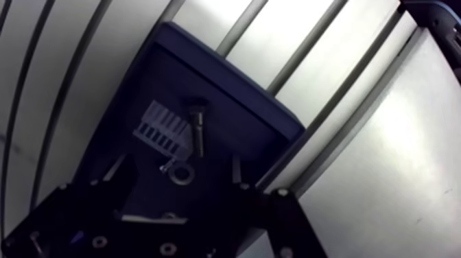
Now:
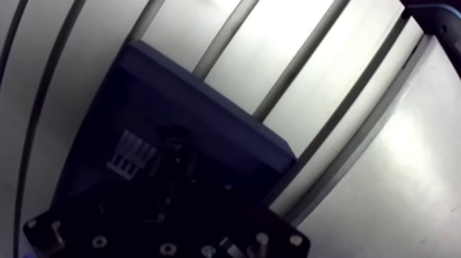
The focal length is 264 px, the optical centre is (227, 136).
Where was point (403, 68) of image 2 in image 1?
[398, 56]
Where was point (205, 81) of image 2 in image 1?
[227, 58]
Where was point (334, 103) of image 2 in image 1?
[336, 83]
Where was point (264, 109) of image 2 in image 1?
[276, 85]
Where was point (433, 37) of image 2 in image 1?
[426, 29]
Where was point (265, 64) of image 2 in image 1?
[278, 47]
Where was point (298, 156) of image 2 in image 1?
[306, 126]
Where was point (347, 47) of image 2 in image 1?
[348, 35]
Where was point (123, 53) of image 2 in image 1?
[159, 30]
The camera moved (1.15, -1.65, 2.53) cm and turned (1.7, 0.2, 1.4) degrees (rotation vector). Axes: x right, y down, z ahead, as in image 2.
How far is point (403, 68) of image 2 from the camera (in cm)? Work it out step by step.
Match in image 1: (398, 56)
Lens distortion: too large to triangulate
Depth by eye ≈ 17.0 cm
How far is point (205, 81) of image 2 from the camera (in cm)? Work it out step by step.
Match in image 1: (227, 58)
Lens distortion: small
Corrected for the turn = (227, 58) rotated by (-1.7, -0.2, -1.4) degrees = (224, 66)
Shift in x = 224 - 205 = 19 px
Pixels from centre = 224 - 227 = -3 px
Depth = (focal length * move right - pixels from centre * move ahead) / shift = (264 * 1.15 - (-3) * 2.53) / 19 = (303.6 - (-7.59)) / 19 = 311.19 / 19 = 16.4 cm
